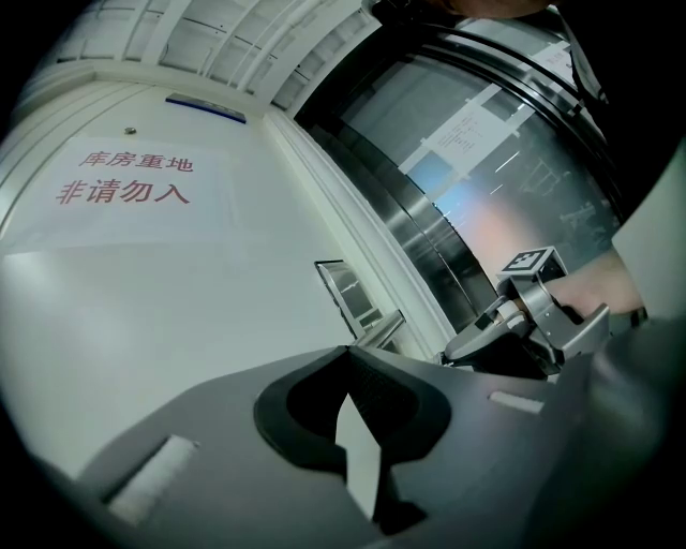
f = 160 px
<question>What's the camera depth reading for the point at column 388, row 262?
(1) 16.3 cm (2) 32.7 cm</question>
<answer>(2)</answer>
<question>Work out how far the point at column 258, row 183 is from the camera's viewpoint.
(1) 6.6 cm (2) 52.4 cm (3) 13.1 cm (4) 26.2 cm</question>
<answer>(4)</answer>
<question>Please tell me the depth of the point at column 366, row 228 as seen from the camera.
(1) 17.1 cm (2) 35.4 cm (3) 4.0 cm (4) 8.3 cm</question>
<answer>(2)</answer>
<question>The point at column 292, row 334 or the point at column 313, row 152: which one is nearer the camera?
(1) the point at column 313, row 152 (2) the point at column 292, row 334</question>
<answer>(2)</answer>
<question>Which is further into the scene, the point at column 440, row 270 or the point at column 233, row 216?
(1) the point at column 233, row 216 (2) the point at column 440, row 270</question>
<answer>(2)</answer>
<question>Distance from the point at column 233, row 216 to the point at column 440, row 270?
(1) 66.3 cm (2) 33.5 cm</question>
<answer>(1)</answer>
